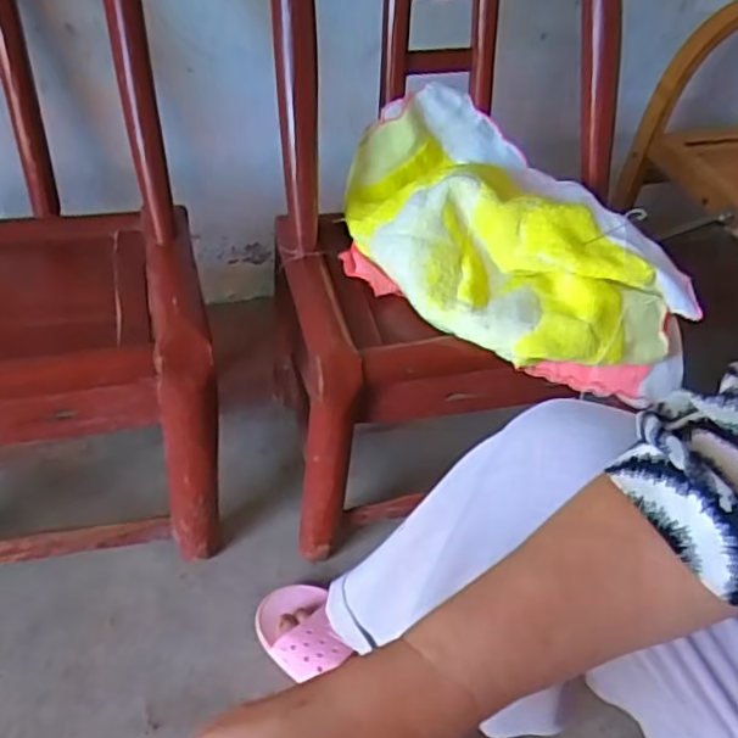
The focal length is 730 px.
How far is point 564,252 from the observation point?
66.0 centimetres

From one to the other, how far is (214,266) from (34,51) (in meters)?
0.39

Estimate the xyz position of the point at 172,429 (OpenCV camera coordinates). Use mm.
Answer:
(-183, 56, 676)

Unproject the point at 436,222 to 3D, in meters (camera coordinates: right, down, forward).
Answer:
(0.064, -0.140, 0.693)

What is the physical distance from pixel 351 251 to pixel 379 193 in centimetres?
7.3

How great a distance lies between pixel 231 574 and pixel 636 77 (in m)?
0.91

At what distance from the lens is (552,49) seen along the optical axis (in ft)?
3.38

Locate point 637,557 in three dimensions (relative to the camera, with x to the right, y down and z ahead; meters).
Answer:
(0.105, 0.074, 0.285)

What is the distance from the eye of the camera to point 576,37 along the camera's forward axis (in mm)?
1029

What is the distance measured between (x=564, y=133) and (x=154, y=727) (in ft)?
3.44

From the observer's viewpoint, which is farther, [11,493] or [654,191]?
[654,191]

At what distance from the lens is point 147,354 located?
622 mm

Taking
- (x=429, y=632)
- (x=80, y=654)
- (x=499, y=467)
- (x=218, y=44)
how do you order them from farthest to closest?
(x=218, y=44)
(x=80, y=654)
(x=499, y=467)
(x=429, y=632)

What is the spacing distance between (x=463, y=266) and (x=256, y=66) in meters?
0.39

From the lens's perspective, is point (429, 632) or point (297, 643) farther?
point (297, 643)

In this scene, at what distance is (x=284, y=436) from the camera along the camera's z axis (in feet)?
3.02

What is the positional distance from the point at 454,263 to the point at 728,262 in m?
0.64

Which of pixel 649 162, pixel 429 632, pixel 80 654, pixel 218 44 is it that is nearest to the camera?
pixel 429 632

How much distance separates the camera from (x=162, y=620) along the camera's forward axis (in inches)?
30.07

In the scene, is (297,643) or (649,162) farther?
(649,162)

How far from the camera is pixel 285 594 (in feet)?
2.54

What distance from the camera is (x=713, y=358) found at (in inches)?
48.20

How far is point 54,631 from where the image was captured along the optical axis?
0.76 meters
